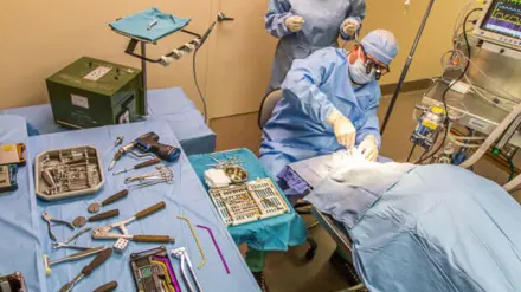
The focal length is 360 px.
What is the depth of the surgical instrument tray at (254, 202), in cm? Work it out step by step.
Endpoints: (216, 209), (282, 195)
True size ≈ 27.4 cm
Size in the image = √((282 - 216)² + (209 - 195)²) = 67 px
Depth = focal length × true size / size in the image = 360 × 27.4 / 67 = 147.2 cm
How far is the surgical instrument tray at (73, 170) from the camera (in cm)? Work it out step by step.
Endpoints: (33, 174), (104, 174)
True size ≈ 27.1 cm
Size in the image = 104 - 33 = 71 px
Depth = focal length × true size / size in the image = 360 × 27.1 / 71 = 137.4 cm
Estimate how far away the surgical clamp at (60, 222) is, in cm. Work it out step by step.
Endpoints: (41, 216), (58, 240)
True size ≈ 9.9 cm
Size in the image = √((58 - 41)² + (240 - 216)²) = 29 px
Depth = focal length × true size / size in the image = 360 × 9.9 / 29 = 122.9 cm
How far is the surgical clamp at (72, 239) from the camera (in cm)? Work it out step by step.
Endpoints: (53, 247), (91, 229)
True size ≈ 13.4 cm
Size in the image = √((91 - 53)² + (247 - 229)²) = 42 px
Depth = focal length × true size / size in the image = 360 × 13.4 / 42 = 114.9 cm
